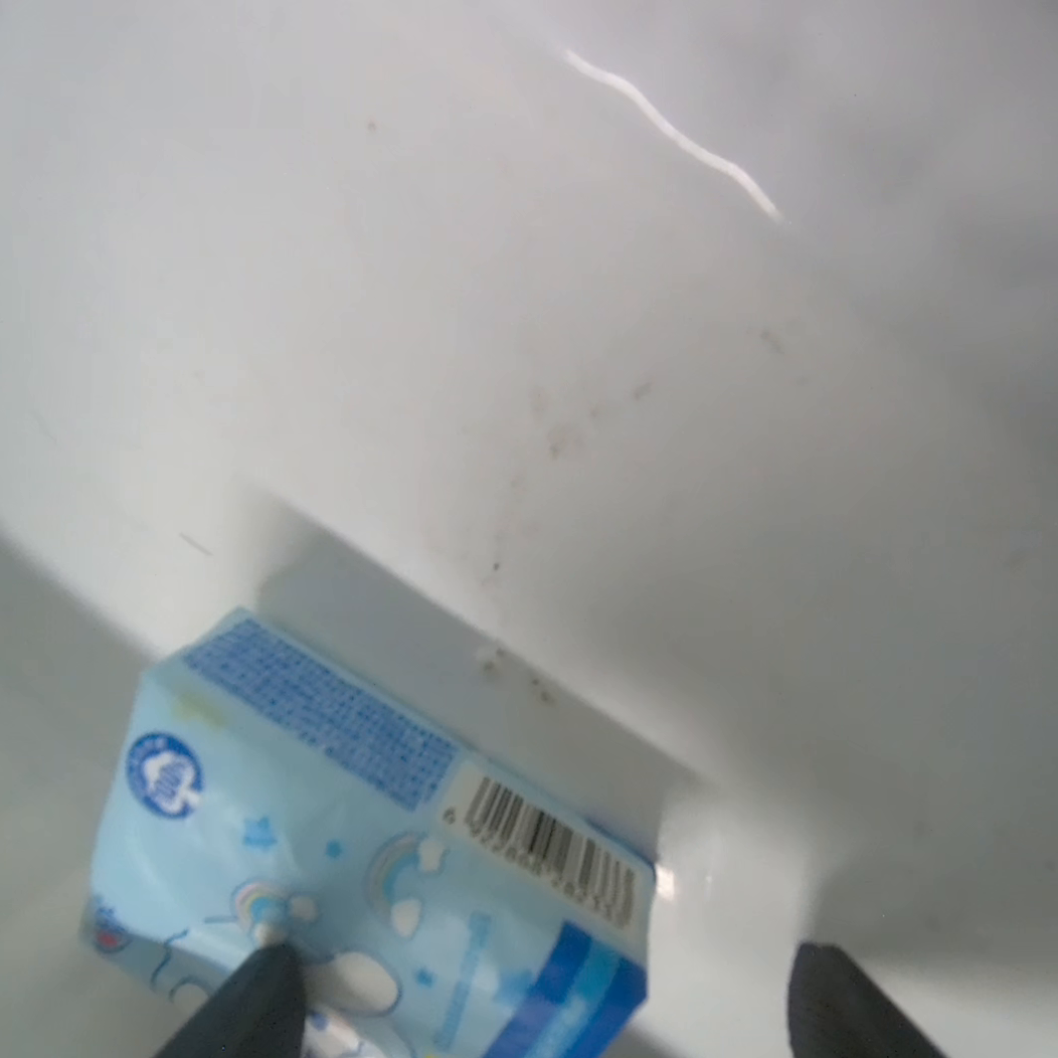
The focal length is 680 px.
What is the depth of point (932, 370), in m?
0.077
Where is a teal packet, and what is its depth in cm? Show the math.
Pixel: (308, 823)
Edge pixels: (127, 739), (597, 1057)
Apparent span = sqrt((597 - 127)^2 + (1057 - 739)^2) = 567 px
Real span ≈ 7.0 cm
Distance from the camera = focal length * real span / apparent span = 680 * 7.0 / 567 = 8.4 cm
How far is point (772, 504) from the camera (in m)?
0.086
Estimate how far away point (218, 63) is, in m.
0.084
